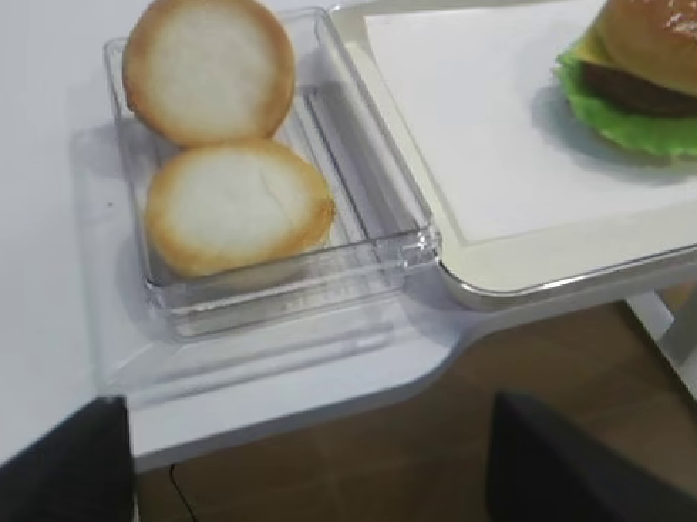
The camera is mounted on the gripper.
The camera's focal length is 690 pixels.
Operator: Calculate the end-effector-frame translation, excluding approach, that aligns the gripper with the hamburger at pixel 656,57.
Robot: Right by 0.189 m, then up by 0.058 m.
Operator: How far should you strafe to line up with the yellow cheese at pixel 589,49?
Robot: Right by 0.167 m.
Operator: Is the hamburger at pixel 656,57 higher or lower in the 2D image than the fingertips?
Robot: Higher.
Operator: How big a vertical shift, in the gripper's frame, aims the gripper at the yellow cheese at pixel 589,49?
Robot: Up by 0.062 m.
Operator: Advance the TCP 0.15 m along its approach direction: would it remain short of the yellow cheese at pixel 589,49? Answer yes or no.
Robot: Yes.
